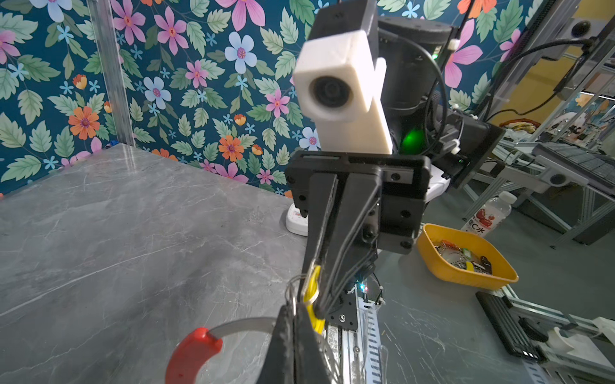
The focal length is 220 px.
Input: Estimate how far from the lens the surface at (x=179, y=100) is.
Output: 0.669 metres
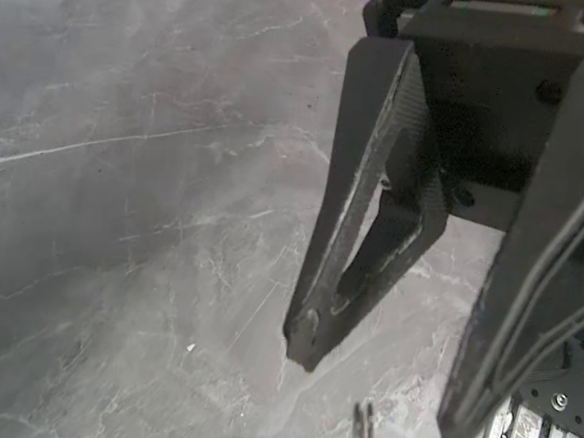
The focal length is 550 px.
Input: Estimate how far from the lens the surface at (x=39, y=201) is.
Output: 0.477 metres
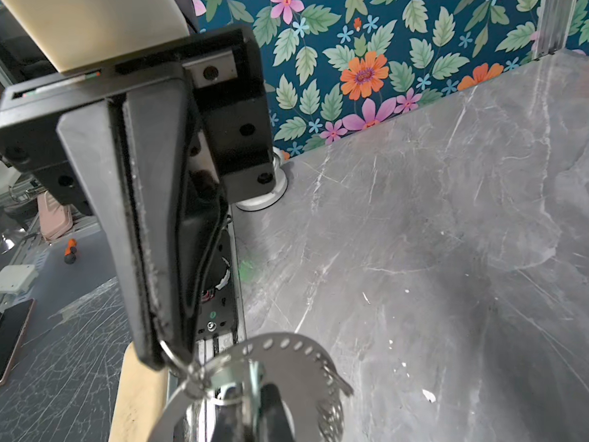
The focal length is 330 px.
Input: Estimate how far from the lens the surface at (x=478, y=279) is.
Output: 0.446 metres
